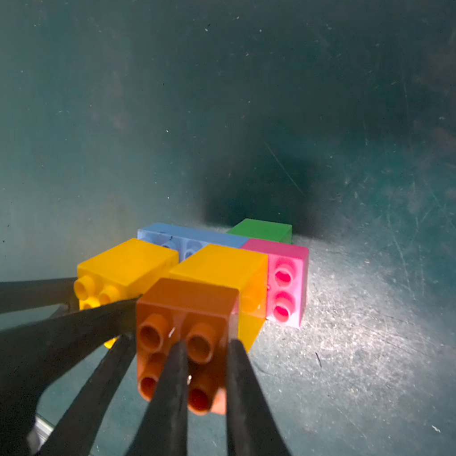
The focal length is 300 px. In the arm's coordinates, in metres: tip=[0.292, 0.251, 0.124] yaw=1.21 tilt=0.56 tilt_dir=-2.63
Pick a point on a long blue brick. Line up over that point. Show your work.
Long blue brick: at (185, 240)
Spot straight below the gripper: (199, 361)
Error right in the image ≈ -0.035 m
Error up in the image ≈ 0.019 m
Image right, in the arm's axes = (cos(yaw), sin(yaw)) = (cos(1.21), sin(1.21)) = (0.353, 0.936)
Image up, in the arm's axes = (-sin(yaw), cos(yaw)) = (-0.936, 0.353)
Move = error right · image right + error up · image up = -0.035 · (0.353, 0.936) + 0.019 · (-0.936, 0.353) = (-0.030, -0.026) m
Goal = tip + move = (0.292, 0.251) + (-0.030, -0.026) = (0.262, 0.225) m
Length of the move = √((-0.030)² + (-0.026)²) = 0.040 m
Already lined up (within 0.02 m)? 0.040 ≥ 0.02, so no
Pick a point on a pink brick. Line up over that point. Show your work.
Pink brick: at (286, 256)
Spot straight below the gripper: (199, 361)
Error right in the image ≈ 0.018 m
Error up in the image ≈ 0.021 m
Image right, in the arm's axes = (cos(yaw), sin(yaw)) = (cos(1.21), sin(1.21)) = (0.353, 0.936)
Image up, in the arm's axes = (-sin(yaw), cos(yaw)) = (-0.936, 0.353)
Move = error right · image right + error up · image up = 0.018 · (0.353, 0.936) + 0.021 · (-0.936, 0.353) = (-0.013, 0.024) m
Goal = tip + move = (0.292, 0.251) + (-0.013, 0.024) = (0.279, 0.275) m
Length of the move = √((-0.013)² + 0.024²) = 0.027 m
Already lined up (within 0.02 m)? 0.027 ≥ 0.02, so no
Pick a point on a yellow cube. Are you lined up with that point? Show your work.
Yellow cube: at (217, 266)
Spot straight below the gripper: (199, 361)
Error right in the image ≈ -0.005 m, after correcting for the viewing angle (in raw pixels, the point is right of the landing spot)
Error up in the image ≈ 0.019 m
Image right, in the arm's axes = (cos(yaw), sin(yaw)) = (cos(1.21), sin(1.21)) = (0.353, 0.936)
Image up, in the arm's axes = (-sin(yaw), cos(yaw)) = (-0.936, 0.353)
Move = error right · image right + error up · image up = -0.005 · (0.353, 0.936) + 0.019 · (-0.936, 0.353) = (-0.020, 0.002) m
Goal = tip + move = (0.292, 0.251) + (-0.020, 0.002) = (0.272, 0.253) m
Length of the move = √((-0.020)² + 0.002²) = 0.02010 m
Lined up (within 0.02 m)? 0.02010 ≥ 0.02, so no
